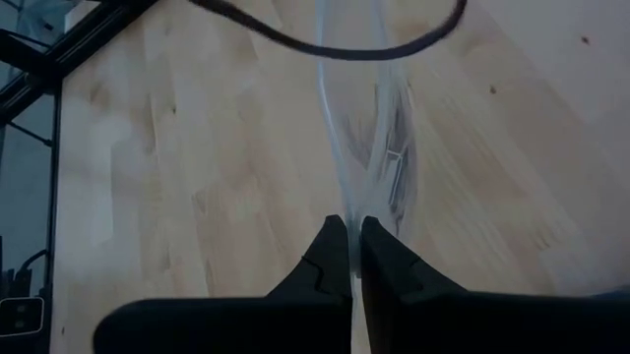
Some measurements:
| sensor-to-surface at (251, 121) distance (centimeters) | 35.5 |
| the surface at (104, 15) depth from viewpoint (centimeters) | 54.0 |
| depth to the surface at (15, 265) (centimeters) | 45.6 |
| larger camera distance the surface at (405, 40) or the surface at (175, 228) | surface at (175, 228) |
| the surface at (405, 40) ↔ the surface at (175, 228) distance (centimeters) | 31.0 |
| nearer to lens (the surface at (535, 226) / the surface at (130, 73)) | surface at (535, 226) |
